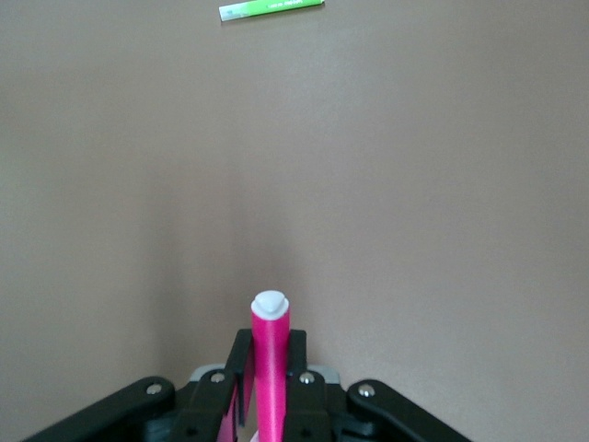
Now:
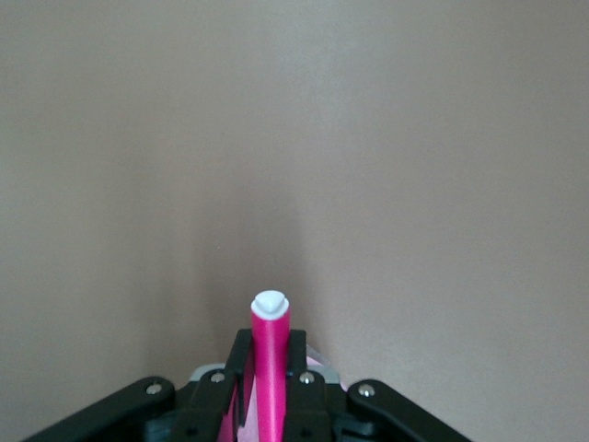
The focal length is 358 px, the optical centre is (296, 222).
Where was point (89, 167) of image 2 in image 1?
[127, 226]
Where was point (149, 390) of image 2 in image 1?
on the gripper
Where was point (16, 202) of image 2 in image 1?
[64, 261]
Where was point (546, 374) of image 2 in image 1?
[545, 402]
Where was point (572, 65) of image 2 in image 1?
[555, 116]
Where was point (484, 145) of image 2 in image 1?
[480, 193]
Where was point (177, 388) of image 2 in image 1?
on the gripper
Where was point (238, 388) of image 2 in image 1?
on the gripper
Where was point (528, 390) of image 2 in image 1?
[530, 418]
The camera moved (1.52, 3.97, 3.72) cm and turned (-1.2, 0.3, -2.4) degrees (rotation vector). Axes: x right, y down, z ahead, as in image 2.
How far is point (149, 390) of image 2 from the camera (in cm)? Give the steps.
Same point in image 1: it moves with the camera, so can't triangulate
Estimated depth ≈ 10.8 cm
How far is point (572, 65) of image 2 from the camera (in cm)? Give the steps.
Same point in image 1: (555, 116)
Lens distortion: small
Without the rotation = (555, 116) rotated by (1.2, -0.3, 2.4) degrees = (558, 119)
Shift in y = 119 - 65 = 54 px
Pixels from centre = 119 - 222 = -103 px
Depth = (focal length · move down - pixels from centre · move ahead) / shift = (358 · 3.97 - (-103) · 3.72) / 54 = (1421.26 - (-383.16)) / 54 = 1804.42 / 54 = 33.4 cm
